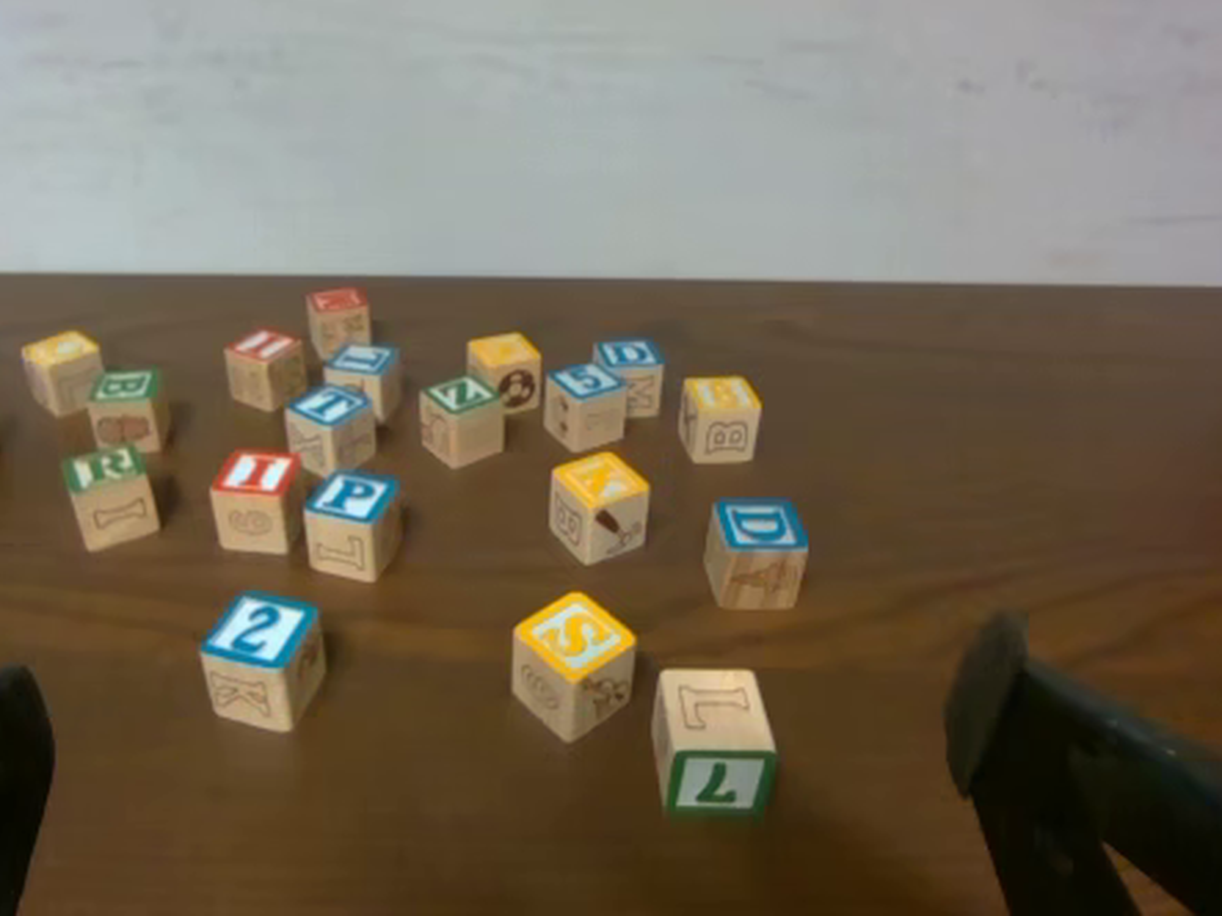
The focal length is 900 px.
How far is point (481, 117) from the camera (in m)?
0.558
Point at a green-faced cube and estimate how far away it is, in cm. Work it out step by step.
Pixel: (710, 721)
Opposite edges: (714, 671), (714, 815)
Span in pixels = 815 - 671 = 144 px
Real span ≈ 4.1 cm
Distance from the camera = focal length * real span / span in pixels = 900 * 4.1 / 144 = 25.6 cm
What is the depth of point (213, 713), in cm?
29.8
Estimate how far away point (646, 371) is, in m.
0.438
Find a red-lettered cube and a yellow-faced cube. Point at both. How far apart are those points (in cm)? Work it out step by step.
Red-lettered cube: at (257, 489), depth ≈ 35.2 cm
Yellow-faced cube: at (569, 641), depth ≈ 28.2 cm
Gap across the image ≈ 12.4 cm
Depth gap = 35.2 - 28.2 = 7.0 cm
Straight-line distance = sqrt(gap across the image^2 + depth gap^2) = sqrt(12.4^2 + 7.0^2) = 14.2 cm
